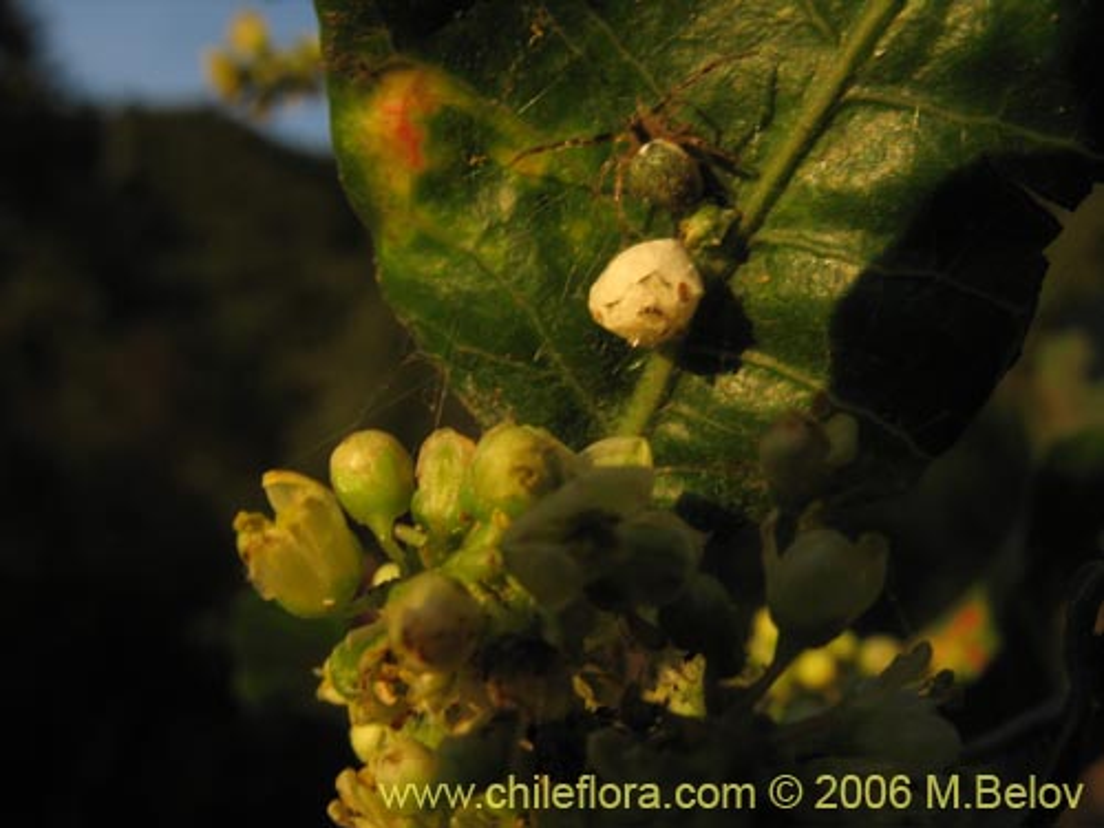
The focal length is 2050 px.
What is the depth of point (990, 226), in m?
0.088
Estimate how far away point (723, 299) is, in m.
0.092
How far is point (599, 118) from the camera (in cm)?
9.2
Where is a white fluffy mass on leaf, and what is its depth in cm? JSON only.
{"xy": [648, 292], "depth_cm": 9.0}
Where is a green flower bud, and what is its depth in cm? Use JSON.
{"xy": [575, 533], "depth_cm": 7.7}
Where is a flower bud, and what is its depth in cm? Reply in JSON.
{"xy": [301, 548], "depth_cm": 8.4}
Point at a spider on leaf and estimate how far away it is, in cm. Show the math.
Pixel: (665, 155)
Endpoints: (511, 164), (765, 124)
Span in pixels = √((765 − 511)² + (164 − 124)²) = 257 px
Physical span ≈ 1.1 cm
Distance from the camera = focal length × physical span ÷ span in pixels = 2050 × 1.1 ÷ 257 = 8.8 cm
